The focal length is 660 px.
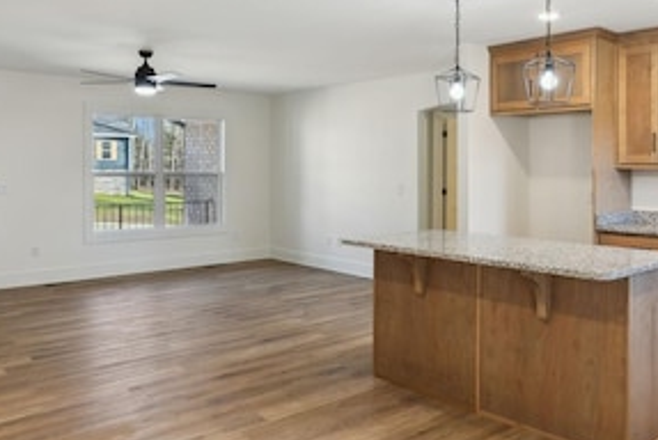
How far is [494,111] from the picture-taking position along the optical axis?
215 inches

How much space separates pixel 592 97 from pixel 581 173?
93cm

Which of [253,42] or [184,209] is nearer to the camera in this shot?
[253,42]

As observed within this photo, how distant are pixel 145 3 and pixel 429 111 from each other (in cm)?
383

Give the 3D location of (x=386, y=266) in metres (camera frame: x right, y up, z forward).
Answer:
(0.37, -0.28, 4.15)

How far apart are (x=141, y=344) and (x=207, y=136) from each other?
4.24 metres

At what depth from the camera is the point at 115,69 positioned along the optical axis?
7.04 meters

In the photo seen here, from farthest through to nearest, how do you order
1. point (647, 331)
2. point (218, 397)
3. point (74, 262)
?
point (74, 262), point (218, 397), point (647, 331)

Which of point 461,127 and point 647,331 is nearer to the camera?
point 647,331

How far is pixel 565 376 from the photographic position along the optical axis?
10.6 ft

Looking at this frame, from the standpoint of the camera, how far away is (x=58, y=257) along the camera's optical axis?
308 inches

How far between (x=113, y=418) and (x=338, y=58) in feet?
12.5

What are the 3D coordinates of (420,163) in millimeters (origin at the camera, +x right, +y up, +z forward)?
(1046, 645, 7271)

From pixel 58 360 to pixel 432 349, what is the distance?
2634mm

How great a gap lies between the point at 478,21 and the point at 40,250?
561 centimetres

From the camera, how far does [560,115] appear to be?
559 centimetres

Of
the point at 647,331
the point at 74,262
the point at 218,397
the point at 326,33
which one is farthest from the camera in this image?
the point at 74,262

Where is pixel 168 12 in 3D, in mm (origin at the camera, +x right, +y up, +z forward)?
(-1078, 1425, 4468)

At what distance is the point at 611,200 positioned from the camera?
16.3 ft

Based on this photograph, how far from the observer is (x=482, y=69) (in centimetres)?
549

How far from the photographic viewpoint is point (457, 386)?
12.2 feet

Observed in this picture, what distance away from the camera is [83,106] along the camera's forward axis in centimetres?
780
